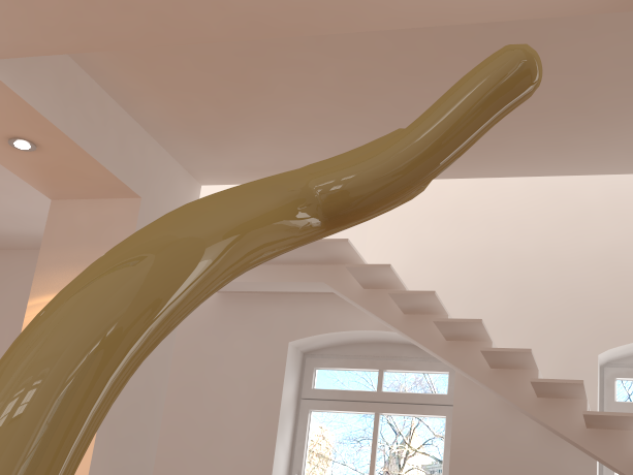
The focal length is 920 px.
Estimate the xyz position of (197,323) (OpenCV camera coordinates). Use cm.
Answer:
(-94, 69, 732)

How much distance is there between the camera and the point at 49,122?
186 inches

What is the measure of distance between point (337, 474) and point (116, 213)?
13.6ft

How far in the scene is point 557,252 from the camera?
260 inches

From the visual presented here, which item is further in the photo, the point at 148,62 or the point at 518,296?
the point at 518,296

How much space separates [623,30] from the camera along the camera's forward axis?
406 cm

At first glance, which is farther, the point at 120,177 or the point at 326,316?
the point at 326,316

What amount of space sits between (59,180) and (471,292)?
3.02m

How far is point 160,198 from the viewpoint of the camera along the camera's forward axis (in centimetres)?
577

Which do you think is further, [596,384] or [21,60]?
[596,384]

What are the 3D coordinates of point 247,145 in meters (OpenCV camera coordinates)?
(-0.42, -0.56, 5.63)

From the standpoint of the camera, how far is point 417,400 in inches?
270

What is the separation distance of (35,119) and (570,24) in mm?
2656

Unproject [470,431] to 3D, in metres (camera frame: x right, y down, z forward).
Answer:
(1.08, 1.35, 6.33)

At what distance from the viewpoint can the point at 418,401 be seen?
6.86 metres

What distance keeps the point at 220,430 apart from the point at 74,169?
8.38 feet

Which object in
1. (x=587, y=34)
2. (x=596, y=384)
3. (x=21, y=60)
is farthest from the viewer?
(x=596, y=384)

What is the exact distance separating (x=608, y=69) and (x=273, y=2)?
180 cm

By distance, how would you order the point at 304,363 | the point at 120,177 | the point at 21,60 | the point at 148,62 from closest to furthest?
1. the point at 21,60
2. the point at 148,62
3. the point at 120,177
4. the point at 304,363

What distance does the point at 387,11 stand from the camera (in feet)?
11.4

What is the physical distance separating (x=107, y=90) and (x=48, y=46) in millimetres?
1160

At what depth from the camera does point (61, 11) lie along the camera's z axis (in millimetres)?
3747

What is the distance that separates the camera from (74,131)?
4.92 m
